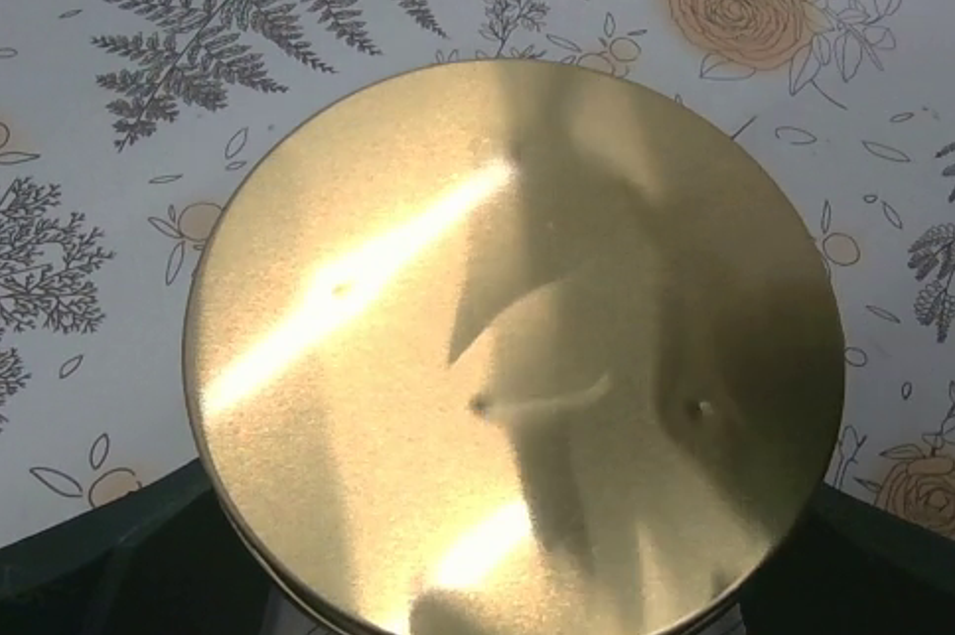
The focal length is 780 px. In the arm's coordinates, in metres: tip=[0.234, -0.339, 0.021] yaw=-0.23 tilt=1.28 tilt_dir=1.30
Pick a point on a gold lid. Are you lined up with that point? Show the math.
Gold lid: pixel (514, 367)
Where the gripper would land if lowered vertically: (498, 447)
Gap right in the image: about -0.006 m, after correcting for the viewing angle (in raw pixels, the point is right of the landing spot)
Gap up in the image: about -0.008 m, after correcting for the viewing angle (in raw pixels, the point is above the landing spot)
Image right, in the arm's axes = (cos(yaw), sin(yaw)) = (cos(-0.23), sin(-0.23)) = (0.974, -0.228)
Image up, in the arm's axes = (-sin(yaw), cos(yaw)) = (0.228, 0.974)
Move = gap right * image right + gap up * image up = -0.006 * (0.974, -0.228) + (-0.008) * (0.228, 0.974) = (-0.008, -0.006) m
New position = tip + move = (0.234, -0.339) + (-0.008, -0.006) = (0.226, -0.345) m
Length of the move = sqrt((-0.008)^2 + (-0.006)^2) = 0.010 m
Lined up (within 0.02 m)? 0.010 < 0.02, so yes
